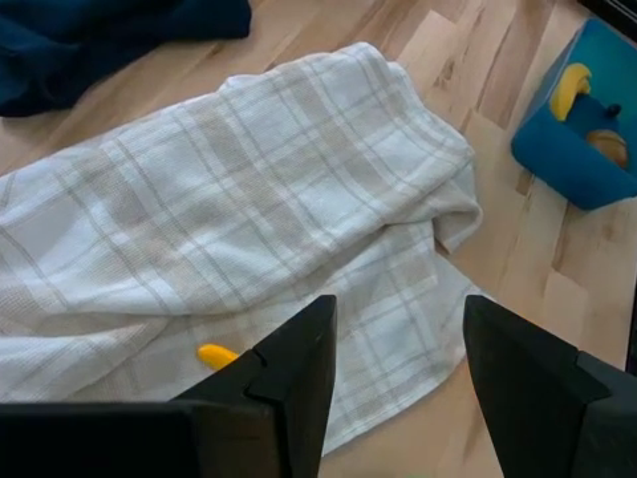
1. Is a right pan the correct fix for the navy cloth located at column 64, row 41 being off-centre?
no
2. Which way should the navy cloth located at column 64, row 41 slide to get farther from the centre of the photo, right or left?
left
